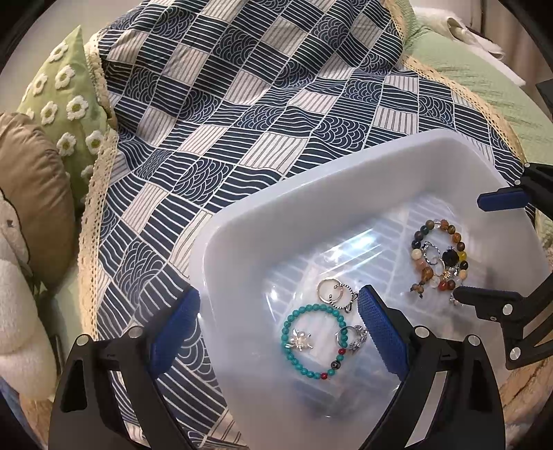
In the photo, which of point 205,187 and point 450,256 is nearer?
point 450,256

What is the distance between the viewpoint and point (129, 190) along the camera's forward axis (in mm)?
304

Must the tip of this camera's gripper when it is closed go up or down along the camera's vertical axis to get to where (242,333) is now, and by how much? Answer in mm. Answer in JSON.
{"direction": "down", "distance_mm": 32}

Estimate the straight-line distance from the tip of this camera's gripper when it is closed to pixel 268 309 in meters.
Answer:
0.054

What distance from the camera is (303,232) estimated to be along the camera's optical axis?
0.173 meters

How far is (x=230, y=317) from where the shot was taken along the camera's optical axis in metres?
0.125

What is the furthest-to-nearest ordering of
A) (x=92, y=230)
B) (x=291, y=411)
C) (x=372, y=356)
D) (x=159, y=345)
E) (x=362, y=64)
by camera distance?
(x=362, y=64), (x=92, y=230), (x=372, y=356), (x=291, y=411), (x=159, y=345)

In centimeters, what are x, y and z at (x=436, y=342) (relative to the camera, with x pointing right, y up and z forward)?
(6.1, -4.3, 5.5)

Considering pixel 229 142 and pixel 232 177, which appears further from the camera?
pixel 229 142

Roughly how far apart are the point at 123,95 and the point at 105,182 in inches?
7.76

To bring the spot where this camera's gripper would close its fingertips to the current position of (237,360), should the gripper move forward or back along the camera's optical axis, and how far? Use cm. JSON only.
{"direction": "back", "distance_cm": 2.2}

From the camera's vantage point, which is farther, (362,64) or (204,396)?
(362,64)

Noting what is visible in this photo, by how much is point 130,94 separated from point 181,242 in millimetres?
359

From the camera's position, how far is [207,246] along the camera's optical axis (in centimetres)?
13.4

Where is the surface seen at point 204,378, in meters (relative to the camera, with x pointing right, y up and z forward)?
(-0.065, -0.134, 0.151)

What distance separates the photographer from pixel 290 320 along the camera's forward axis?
0.540 feet

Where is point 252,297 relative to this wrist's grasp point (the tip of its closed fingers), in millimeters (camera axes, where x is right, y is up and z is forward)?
(-18, -19, 32)

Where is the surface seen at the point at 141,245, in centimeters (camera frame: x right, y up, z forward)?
(-17.1, -1.9, 23.3)

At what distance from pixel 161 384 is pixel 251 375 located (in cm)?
12.7

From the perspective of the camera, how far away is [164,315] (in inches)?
3.02

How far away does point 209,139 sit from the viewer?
12.49 inches

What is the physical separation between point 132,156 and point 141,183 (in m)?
0.078

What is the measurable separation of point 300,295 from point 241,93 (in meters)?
0.387

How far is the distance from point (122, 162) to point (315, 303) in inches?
15.32

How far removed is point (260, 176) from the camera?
246 millimetres

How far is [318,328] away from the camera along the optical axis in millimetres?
158

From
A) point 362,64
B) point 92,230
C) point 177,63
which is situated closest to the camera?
point 92,230
